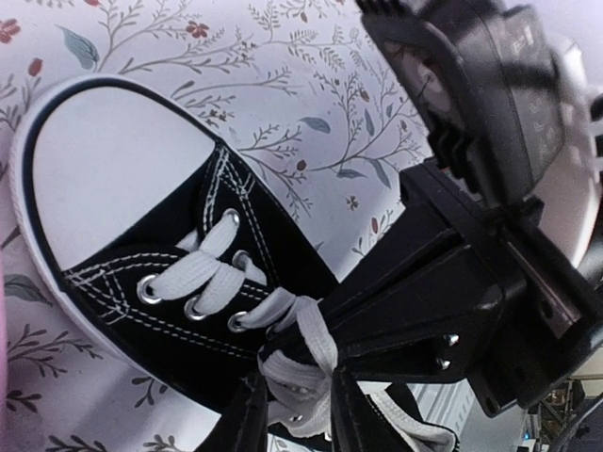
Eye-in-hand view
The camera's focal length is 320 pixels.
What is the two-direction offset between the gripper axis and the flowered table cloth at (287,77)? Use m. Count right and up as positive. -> [-0.008, 0.088]
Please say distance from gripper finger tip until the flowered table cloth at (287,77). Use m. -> 0.172
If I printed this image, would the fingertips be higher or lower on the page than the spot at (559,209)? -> lower
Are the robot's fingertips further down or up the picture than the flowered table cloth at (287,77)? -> down
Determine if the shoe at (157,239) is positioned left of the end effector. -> yes
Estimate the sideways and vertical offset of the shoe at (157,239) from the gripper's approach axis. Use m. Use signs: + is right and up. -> [-0.041, 0.045]
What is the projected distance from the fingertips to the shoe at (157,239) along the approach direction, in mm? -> 14
